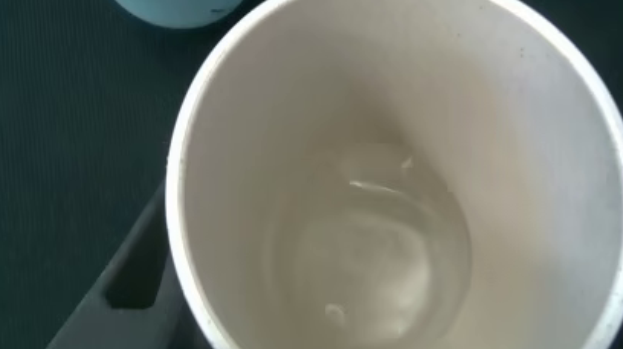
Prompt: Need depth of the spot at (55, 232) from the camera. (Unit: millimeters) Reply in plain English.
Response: It's about 202 mm away.

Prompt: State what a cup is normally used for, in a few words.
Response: Holding drinks.

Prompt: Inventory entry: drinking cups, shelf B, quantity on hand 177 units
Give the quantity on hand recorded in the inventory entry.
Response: The quantity on hand is 177 units.

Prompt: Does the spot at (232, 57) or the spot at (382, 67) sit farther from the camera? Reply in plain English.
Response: The spot at (382, 67), it's more distant.

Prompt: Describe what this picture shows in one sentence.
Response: A close view from above into a pale, round, open container on a dark surface, with part of a light blue object at the top and a dark gripper-like piece at the lower left.

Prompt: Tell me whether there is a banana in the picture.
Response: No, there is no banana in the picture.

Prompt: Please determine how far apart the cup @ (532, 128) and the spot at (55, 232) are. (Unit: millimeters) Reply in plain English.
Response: That's roughly 183 mm.

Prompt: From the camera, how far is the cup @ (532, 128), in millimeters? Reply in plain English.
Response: Looks like 94 mm.

